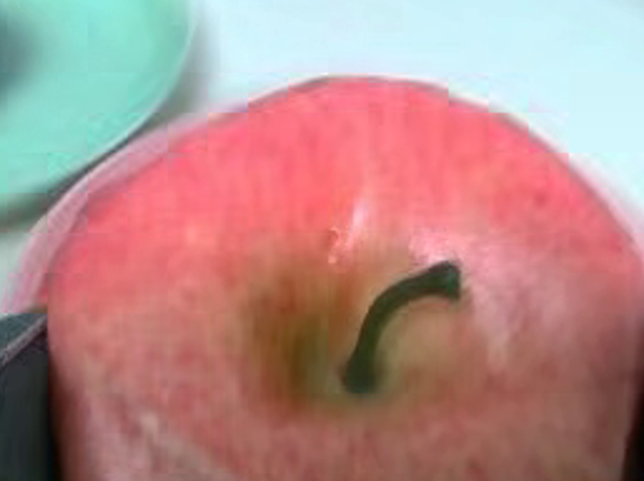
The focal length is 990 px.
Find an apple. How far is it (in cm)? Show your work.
Pixel: (352, 321)
Endpoints: (58, 432), (624, 452)
Apparent size = √((624 − 58)² + (452 − 432)²) = 566 px
Actual size ≈ 5.0 cm
Depth = focal length × actual size ÷ apparent size = 990 × 5.0 ÷ 566 = 8.7 cm
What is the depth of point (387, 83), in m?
0.100
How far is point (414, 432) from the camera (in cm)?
8.2
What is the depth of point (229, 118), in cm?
10.4
